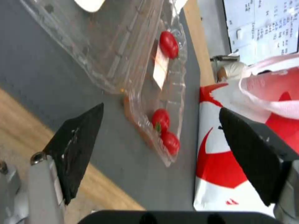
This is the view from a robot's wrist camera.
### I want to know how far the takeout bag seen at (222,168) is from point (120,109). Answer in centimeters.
24.1

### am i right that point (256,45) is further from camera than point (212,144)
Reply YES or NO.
YES

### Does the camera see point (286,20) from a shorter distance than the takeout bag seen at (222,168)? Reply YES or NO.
NO

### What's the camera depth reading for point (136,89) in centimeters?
13.7

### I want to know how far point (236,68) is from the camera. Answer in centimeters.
206.8

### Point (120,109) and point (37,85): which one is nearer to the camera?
point (37,85)

